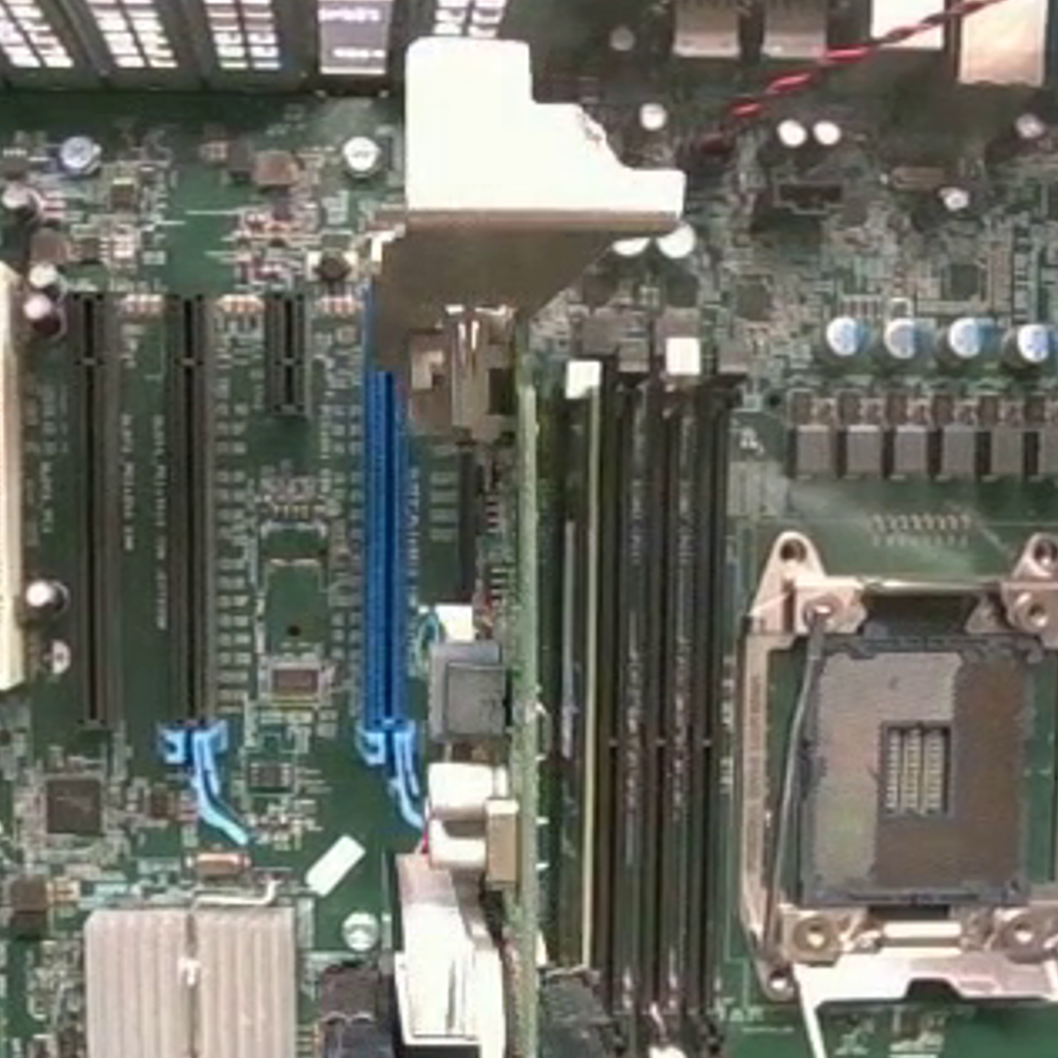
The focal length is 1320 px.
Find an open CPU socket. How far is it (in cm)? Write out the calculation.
Position in the image: (915, 765)
Opposite edges: (912, 580), (912, 982)
Size in the image = 982 - 580 = 402 px
True size ~ 8.6 cm
Depth = focal length * true size / size in the image = 1320 * 8.6 / 402 = 28.2 cm
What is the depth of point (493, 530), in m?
0.28
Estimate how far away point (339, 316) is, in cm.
27.7
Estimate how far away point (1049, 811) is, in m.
0.29
